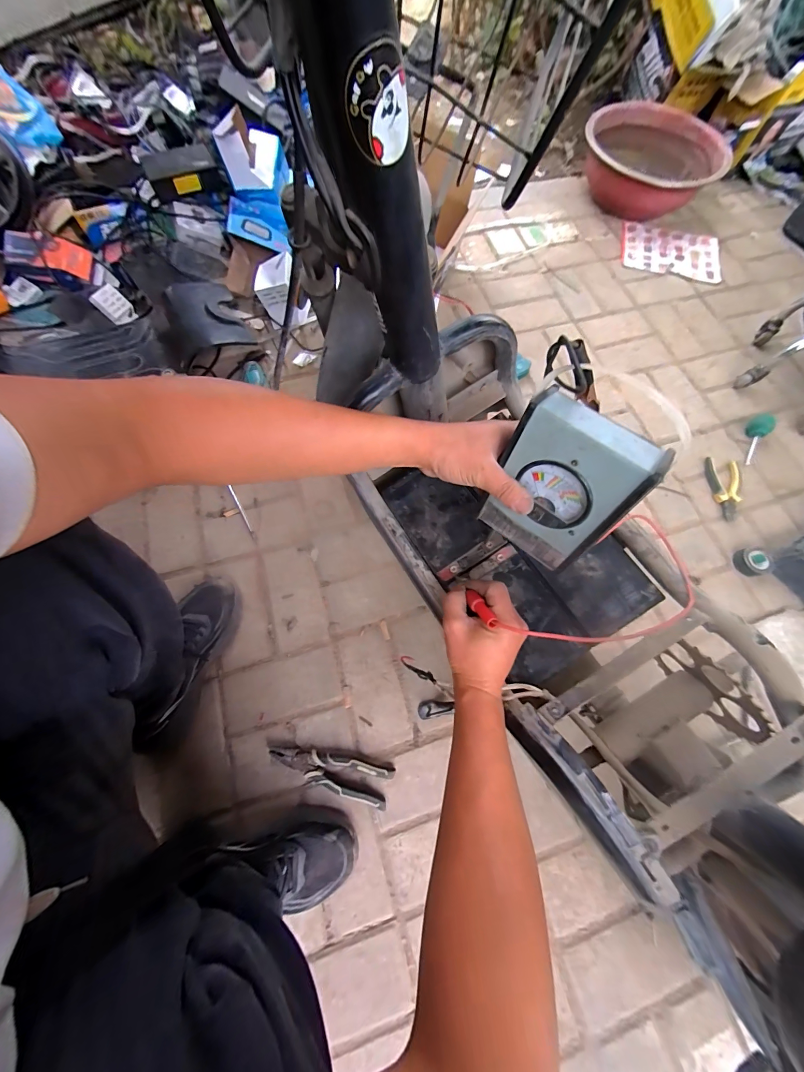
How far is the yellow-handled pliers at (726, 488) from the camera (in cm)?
74.5
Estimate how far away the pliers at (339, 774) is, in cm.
54.7
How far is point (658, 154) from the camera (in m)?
1.018
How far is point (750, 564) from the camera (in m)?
0.675
